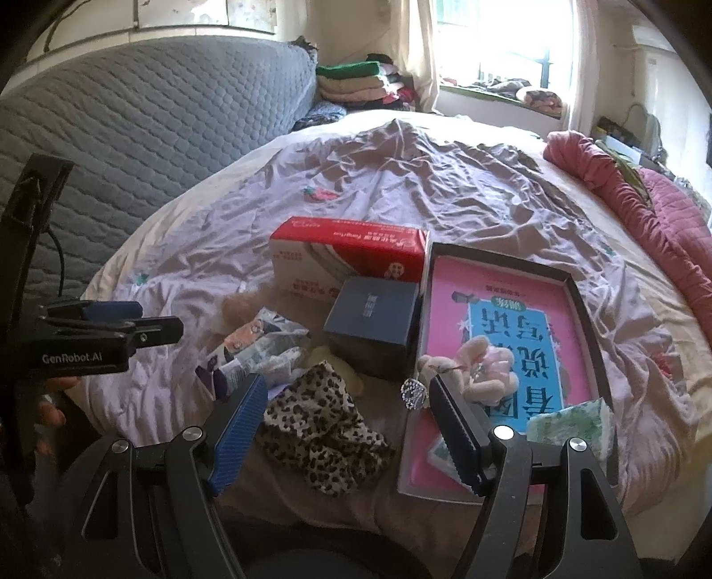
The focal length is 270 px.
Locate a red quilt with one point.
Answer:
(645, 214)

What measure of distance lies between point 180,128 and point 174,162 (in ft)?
0.38

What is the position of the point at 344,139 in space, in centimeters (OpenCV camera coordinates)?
(-1.9, -47.4, 68.4)

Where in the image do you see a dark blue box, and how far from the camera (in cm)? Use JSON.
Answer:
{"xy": [374, 321], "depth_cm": 23.6}

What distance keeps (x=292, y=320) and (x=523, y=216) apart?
47.8 centimetres

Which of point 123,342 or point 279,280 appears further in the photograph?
point 279,280

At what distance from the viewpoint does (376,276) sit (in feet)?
0.91

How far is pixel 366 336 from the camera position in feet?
0.74

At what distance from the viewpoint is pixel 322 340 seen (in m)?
0.29

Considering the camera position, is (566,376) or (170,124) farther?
(170,124)

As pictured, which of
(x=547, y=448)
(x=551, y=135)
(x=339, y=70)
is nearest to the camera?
(x=547, y=448)

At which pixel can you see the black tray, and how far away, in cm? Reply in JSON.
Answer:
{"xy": [579, 305], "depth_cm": 27.3}

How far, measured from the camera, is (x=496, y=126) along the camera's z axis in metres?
2.08

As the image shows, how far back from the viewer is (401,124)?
2.243 ft

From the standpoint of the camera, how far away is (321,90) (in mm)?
1433

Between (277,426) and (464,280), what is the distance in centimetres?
27.8

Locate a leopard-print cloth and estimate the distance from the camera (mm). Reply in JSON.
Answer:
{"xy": [321, 427], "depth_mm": 186}

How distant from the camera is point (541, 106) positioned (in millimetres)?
1730

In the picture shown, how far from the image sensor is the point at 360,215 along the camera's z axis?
1.539 ft

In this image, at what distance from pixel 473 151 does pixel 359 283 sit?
75.8cm

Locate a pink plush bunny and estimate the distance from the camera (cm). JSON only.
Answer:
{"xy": [482, 372], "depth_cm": 21.6}

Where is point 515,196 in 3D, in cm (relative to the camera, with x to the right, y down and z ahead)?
(38.1, -25.1, 51.6)

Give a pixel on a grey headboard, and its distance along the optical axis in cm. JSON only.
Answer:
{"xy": [155, 133], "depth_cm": 48.5}
